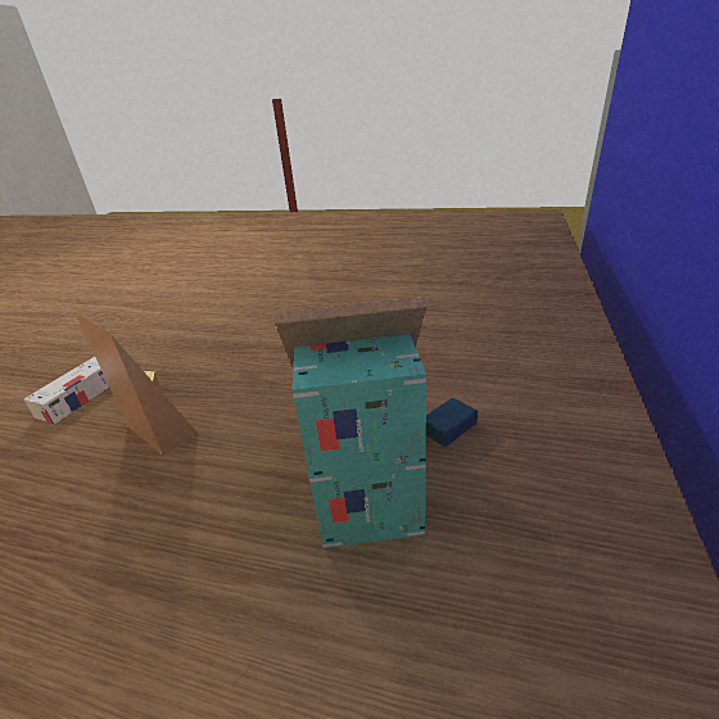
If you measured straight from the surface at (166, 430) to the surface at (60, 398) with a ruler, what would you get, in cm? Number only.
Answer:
13
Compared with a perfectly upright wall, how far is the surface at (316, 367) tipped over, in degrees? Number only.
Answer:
90
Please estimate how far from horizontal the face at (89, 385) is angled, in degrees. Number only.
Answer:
89
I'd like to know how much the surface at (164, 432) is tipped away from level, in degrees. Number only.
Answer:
90
